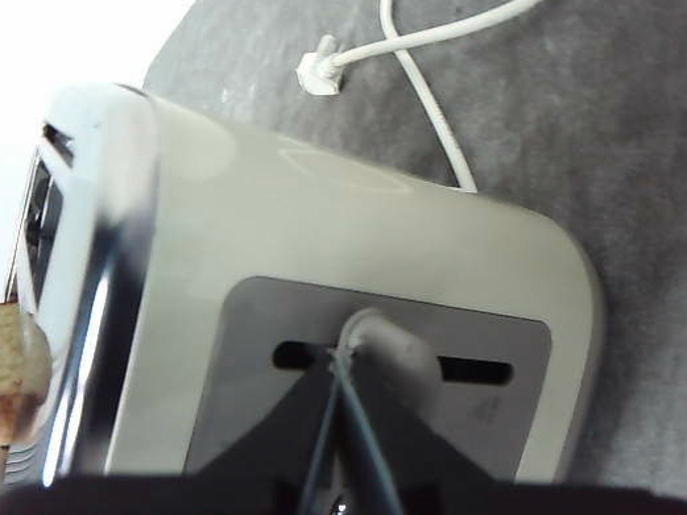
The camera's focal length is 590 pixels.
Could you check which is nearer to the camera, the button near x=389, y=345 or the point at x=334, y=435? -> The point at x=334, y=435.
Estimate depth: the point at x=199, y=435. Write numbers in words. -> Five inches.
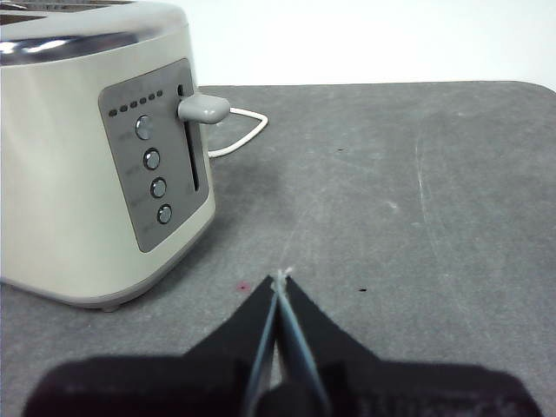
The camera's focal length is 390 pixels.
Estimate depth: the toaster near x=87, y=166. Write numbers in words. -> Eight inches.
